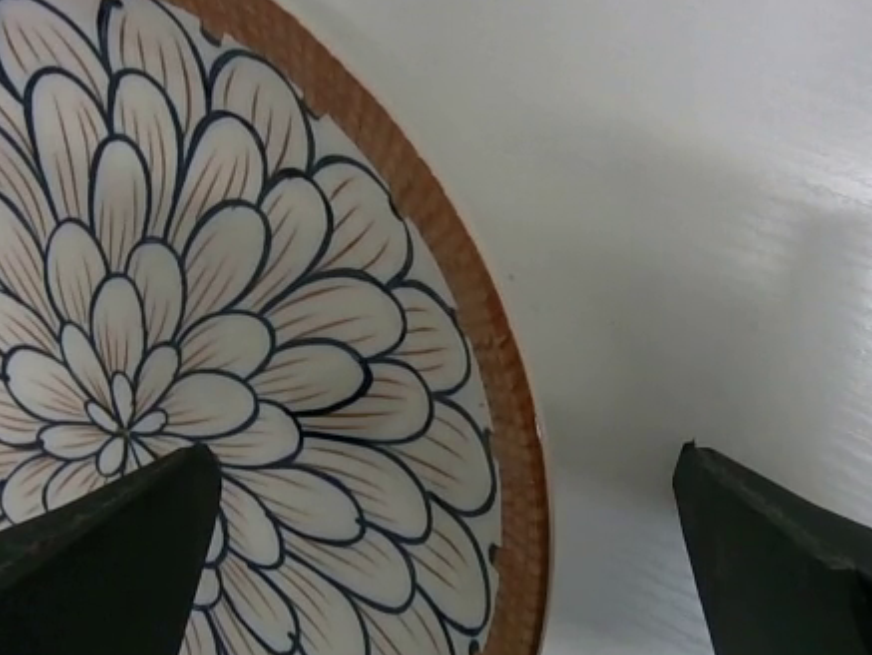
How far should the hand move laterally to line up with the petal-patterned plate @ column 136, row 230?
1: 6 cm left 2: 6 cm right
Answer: 1
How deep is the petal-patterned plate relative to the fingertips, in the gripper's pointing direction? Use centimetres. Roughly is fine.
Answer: 4 cm
